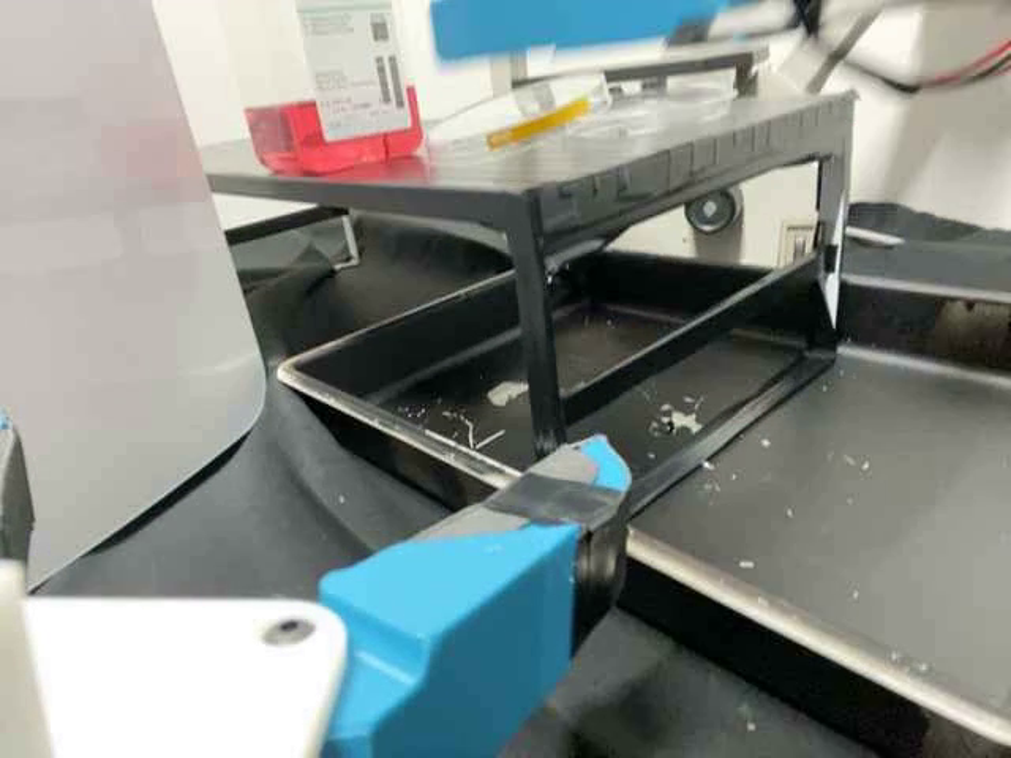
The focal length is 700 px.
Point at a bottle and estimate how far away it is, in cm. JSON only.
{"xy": [327, 95], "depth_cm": 36.6}
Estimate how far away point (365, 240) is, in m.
0.94
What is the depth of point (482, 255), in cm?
78.5
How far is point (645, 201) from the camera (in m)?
0.28
